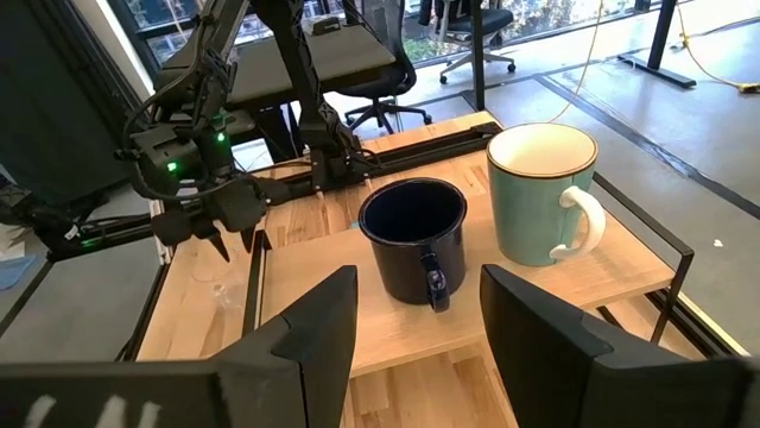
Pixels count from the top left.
Planning a pinch grasp: is the black mug near (412, 213) narrower than the 0.05m finger gap?
a) Yes
b) No
b) No
Of the black mug near (412, 213) and the teal mug near (542, 153), which sits deeper in the scene?
a) the black mug
b) the teal mug
a) the black mug
What distance is there between the black mug near (412, 213) and the teal mug near (542, 153)?
a) 0.141m
b) 0.305m
a) 0.141m
What is the maximum extent of the black mug near (412, 213)?
a) 0.035m
b) 0.019m
c) 0.126m
d) 0.066m
c) 0.126m
